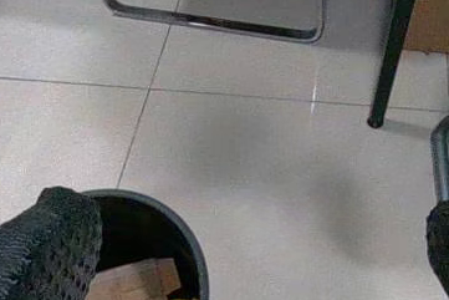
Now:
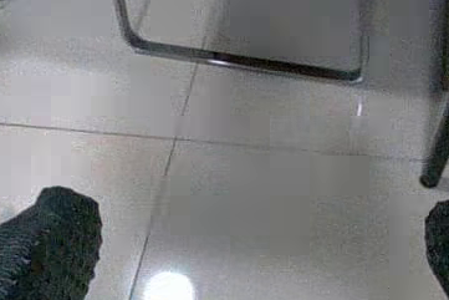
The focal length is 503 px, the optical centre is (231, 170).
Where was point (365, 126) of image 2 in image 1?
[320, 77]
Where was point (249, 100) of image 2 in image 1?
[217, 55]
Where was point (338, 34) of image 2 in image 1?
[299, 0]
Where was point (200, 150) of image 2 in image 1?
[172, 97]
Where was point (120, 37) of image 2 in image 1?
[99, 2]
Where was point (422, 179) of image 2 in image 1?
[369, 121]
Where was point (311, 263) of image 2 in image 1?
[270, 191]
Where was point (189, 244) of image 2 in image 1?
[161, 177]
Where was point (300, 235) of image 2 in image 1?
[260, 168]
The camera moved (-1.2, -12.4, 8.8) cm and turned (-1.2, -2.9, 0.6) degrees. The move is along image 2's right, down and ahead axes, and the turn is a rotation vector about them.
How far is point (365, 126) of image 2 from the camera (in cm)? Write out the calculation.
Same point in image 1: (320, 77)
Lens distortion: small
Without the rotation = (320, 77) rotated by (1.2, 2.9, -0.6) degrees = (346, 64)
Shift in y = 64 − 126 = -62 px
Pixels from centre = 64 − 170 = -106 px
Depth = (focal length × move down − pixels from centre × move ahead) / shift = (503 × (-12.4) − (-106) × 8.8) / (-62) = (-6237.2 − (-932.8)) / (-62) = -5304.4 / (-62) = 85.6 cm
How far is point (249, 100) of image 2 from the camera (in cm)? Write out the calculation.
Same point in image 1: (217, 55)
Lens distortion: small
Without the rotation = (217, 55) rotated by (1.2, 2.9, -0.6) degrees = (241, 44)
Shift in y = 44 − 100 = -56 px
Pixels from centre = 44 − 170 = -126 px
Depth = (focal length × move down − pixels from centre × move ahead) / shift = (503 × (-12.4) − (-126) × 8.8) / (-56) = (-6237.2 − (-1108.8)) / (-56) = -5128.4 / (-56) = 91.6 cm
